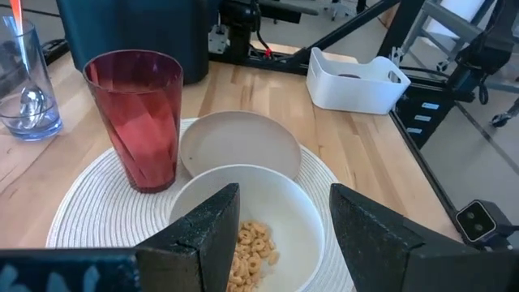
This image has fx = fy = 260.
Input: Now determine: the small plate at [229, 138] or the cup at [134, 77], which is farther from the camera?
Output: The small plate lies farther out.
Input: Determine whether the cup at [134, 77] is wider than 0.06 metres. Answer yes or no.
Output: Yes.
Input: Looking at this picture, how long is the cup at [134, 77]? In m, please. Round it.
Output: My estimate is 0.15 metres.
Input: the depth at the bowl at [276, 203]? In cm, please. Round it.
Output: About 30 centimetres.
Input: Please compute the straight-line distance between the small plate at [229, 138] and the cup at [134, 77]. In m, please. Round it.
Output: I get 0.18 metres.
